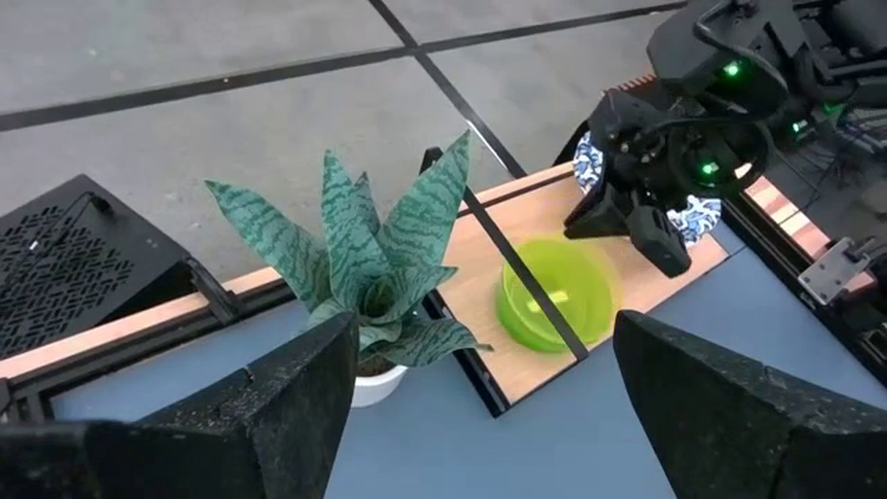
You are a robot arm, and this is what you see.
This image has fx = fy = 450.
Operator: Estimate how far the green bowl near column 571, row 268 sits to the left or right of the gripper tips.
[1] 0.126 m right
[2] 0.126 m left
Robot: 1
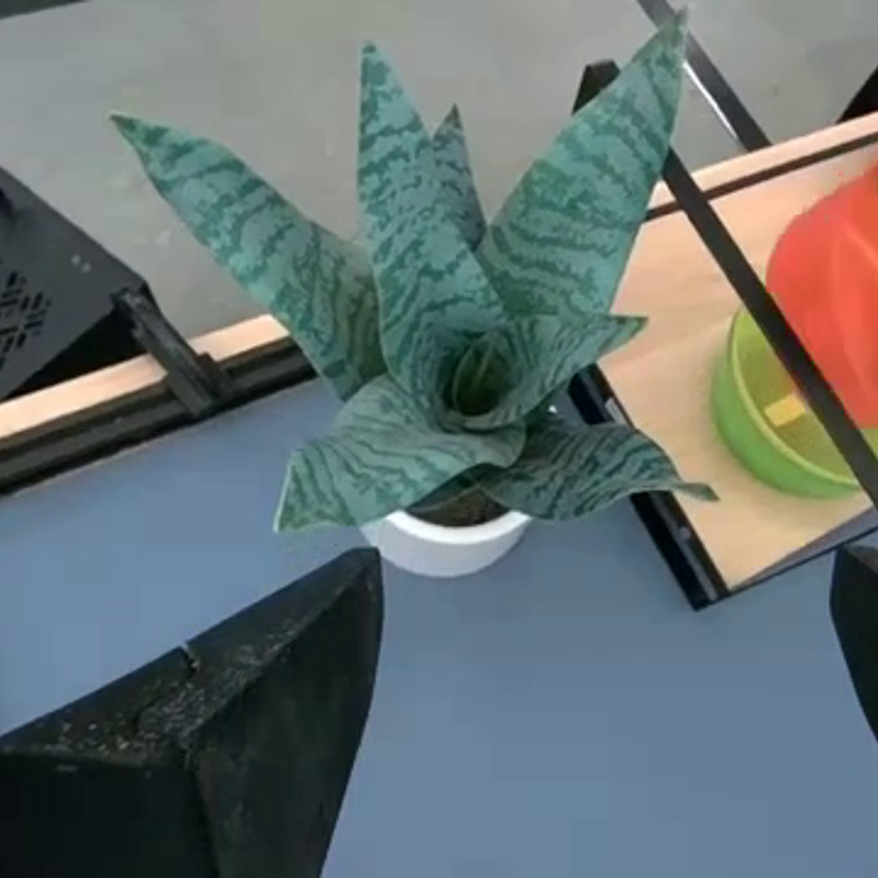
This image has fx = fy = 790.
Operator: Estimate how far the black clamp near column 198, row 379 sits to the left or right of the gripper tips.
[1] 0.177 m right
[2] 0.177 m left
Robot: 2
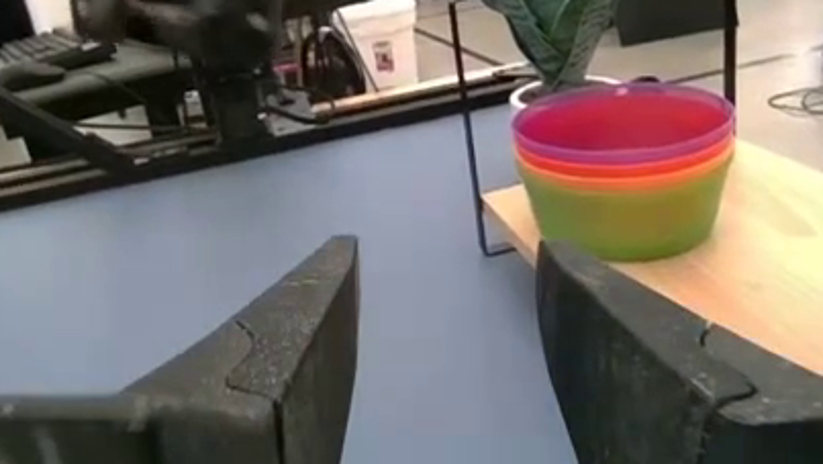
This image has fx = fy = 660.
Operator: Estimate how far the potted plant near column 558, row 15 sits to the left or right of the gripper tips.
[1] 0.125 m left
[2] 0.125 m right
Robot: 2
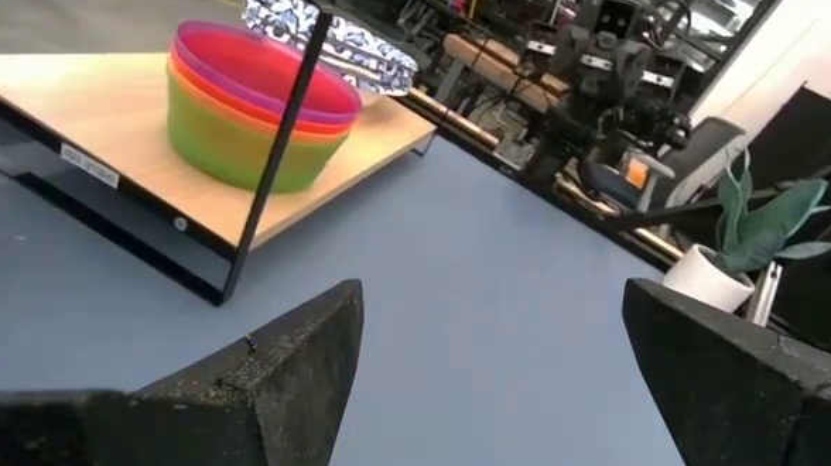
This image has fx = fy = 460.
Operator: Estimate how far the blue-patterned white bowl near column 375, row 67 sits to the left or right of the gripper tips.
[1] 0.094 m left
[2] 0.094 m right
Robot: 1
